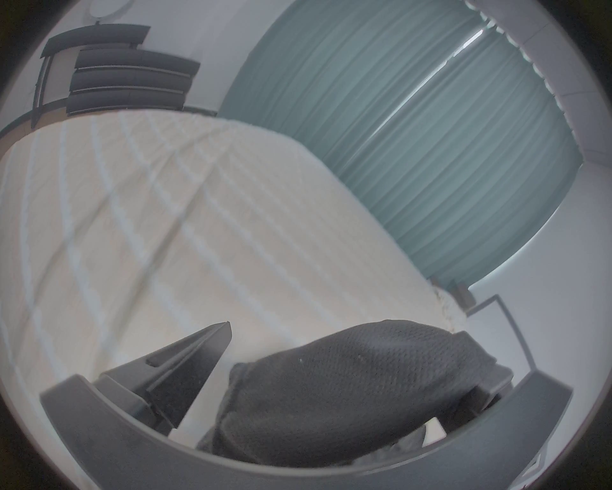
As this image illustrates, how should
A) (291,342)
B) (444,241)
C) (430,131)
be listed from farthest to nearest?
(444,241)
(430,131)
(291,342)

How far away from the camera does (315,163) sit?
3.136ft

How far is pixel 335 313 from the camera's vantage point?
286 millimetres

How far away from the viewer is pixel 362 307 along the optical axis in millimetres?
349

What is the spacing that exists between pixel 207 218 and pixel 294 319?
20.3cm

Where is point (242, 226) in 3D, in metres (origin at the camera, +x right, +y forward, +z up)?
(-0.108, 0.272, 0.032)

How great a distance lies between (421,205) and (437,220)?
19.6 cm

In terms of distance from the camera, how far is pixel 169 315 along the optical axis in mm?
130

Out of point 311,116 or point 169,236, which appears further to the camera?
point 311,116

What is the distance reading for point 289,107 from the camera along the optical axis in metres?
1.25

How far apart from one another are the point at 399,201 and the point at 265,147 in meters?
1.14

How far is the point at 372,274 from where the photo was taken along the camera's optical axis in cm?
48.7

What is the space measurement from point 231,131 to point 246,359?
654 mm

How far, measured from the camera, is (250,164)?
1.381ft

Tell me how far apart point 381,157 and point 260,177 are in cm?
116.0

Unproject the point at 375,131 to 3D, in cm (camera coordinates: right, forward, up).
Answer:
(54.7, 108.9, 89.7)

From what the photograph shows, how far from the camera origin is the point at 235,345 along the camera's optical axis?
0.16m

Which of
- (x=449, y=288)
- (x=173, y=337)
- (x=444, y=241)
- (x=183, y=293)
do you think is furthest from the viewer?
(x=449, y=288)

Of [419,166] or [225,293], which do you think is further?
[419,166]

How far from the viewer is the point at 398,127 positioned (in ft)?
3.29

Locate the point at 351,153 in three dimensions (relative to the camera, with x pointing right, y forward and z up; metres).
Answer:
(0.378, 1.236, 0.760)

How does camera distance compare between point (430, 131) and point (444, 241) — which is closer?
point (430, 131)

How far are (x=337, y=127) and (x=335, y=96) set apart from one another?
28.2 centimetres
